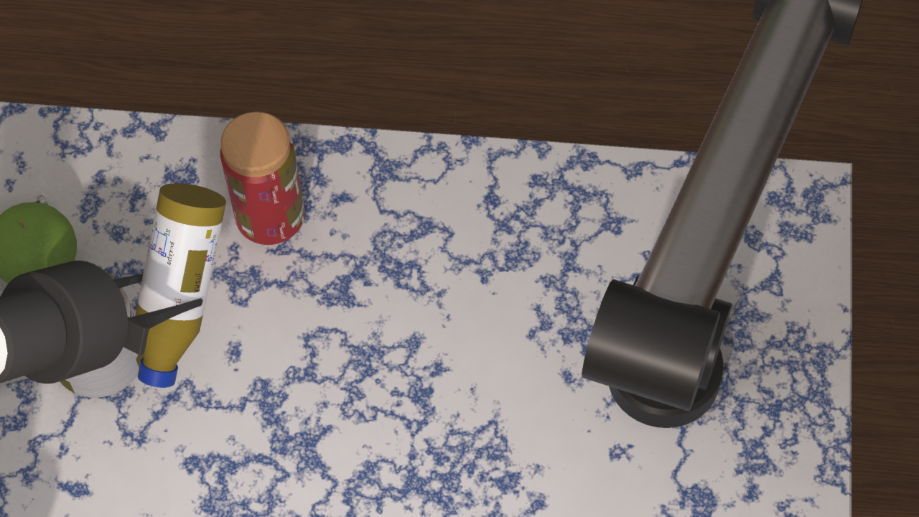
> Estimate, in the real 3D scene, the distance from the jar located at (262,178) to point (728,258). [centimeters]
44 centimeters
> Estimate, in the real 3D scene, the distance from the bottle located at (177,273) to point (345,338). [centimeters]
29 centimeters
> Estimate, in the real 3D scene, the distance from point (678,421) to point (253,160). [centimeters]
43 centimeters
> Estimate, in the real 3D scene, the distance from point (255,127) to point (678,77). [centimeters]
105 centimeters
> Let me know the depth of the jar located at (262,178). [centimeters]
171 centimeters
